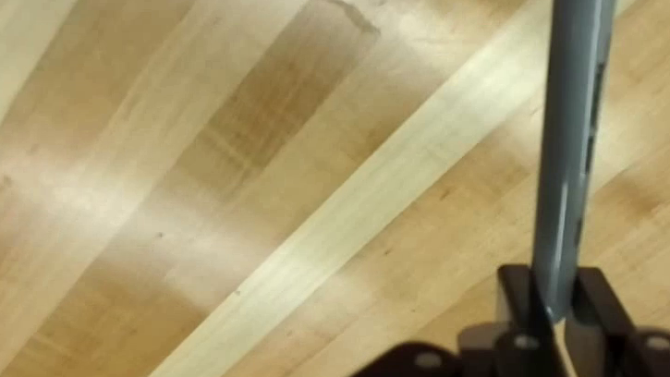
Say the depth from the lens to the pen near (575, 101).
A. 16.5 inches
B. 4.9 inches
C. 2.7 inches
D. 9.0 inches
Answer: B
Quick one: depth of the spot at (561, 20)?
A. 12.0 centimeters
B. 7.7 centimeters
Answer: A
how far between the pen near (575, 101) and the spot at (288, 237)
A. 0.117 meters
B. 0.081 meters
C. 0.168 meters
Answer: C
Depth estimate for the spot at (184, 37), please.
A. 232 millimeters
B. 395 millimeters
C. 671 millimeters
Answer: A
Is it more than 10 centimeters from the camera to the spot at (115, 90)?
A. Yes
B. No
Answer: A
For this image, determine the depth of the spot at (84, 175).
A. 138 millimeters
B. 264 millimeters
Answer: B
